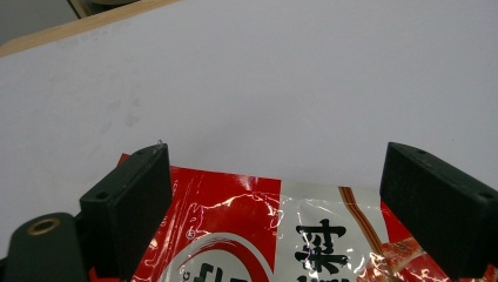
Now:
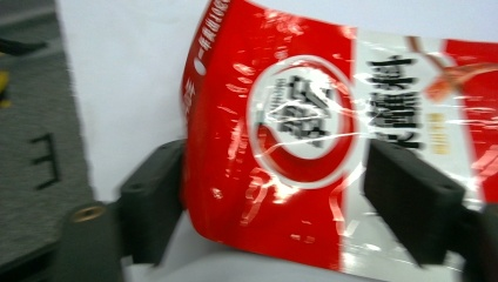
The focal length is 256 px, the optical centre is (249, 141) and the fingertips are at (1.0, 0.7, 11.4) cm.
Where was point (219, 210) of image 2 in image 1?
out of view
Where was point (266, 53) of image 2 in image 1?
[171, 236]
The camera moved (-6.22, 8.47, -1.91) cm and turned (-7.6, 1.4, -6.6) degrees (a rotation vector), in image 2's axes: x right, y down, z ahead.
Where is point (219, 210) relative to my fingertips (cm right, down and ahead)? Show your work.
Same point in image 1: out of view, so can't triangulate
Depth ≈ 12.0 cm
Right of the camera = (x - centre x) × depth / focal length = (219 - 249) × 12.0 / 256 = -1.4 cm
Down from the camera = (y - centre y) × depth / focal length = (210 - 141) × 12.0 / 256 = 3.2 cm
Offset = (right, down, depth) - fingertips = (-1.4, 3.2, 12.0) - (1.0, 0.7, 11.4) = (-2.4, 2.5, 0.6) cm
Between the fingers? no
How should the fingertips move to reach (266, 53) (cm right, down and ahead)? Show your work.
Same point in image 1: (171, 236)
Lens distortion: small
Without the rotation = (171, 236) rotated by (7.6, -1.4, 6.6) degrees = (159, 190)
Disparity in y = 190 - 53 = 137 px
Pixels from centre = 190 - 141 = 49 px
Depth = (focal length × move down - pixels from centre × move ahead) / disparity = (256 × 8.47 - 49 × (-1.91)) / 137 = (2168.32 - (-93.59)) / 137 = 2261.91 / 137 = 16.5 cm
Right of the camera = (x - centre x) × depth / focal length = (266 - 249) × 16.5 / 256 = 1.1 cm
Down from the camera = (y - centre y) × depth / focal length = (53 - 141) × 16.5 / 256 = -5.7 cm
Offset = (right, down, depth) - fingertips = (1.1, -5.7, 16.5) - (1.0, 0.7, 11.4) = (0.1, -6.4, 5.1) cm
Between the fingers? no
